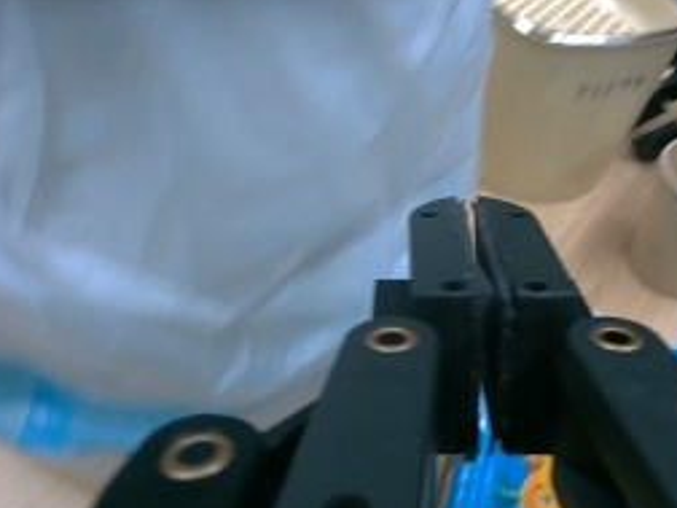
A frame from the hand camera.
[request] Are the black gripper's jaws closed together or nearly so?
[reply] Yes, they are.
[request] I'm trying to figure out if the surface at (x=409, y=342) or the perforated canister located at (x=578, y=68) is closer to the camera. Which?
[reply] the surface at (x=409, y=342)
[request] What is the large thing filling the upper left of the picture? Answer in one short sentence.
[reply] It is a whitish plastic bag or sheet.
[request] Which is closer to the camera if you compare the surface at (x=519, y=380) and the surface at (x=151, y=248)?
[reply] the surface at (x=519, y=380)
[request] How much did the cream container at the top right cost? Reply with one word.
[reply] Unknown
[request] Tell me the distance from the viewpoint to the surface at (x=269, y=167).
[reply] about 11.2 cm
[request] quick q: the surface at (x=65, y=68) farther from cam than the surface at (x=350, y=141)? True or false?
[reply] false
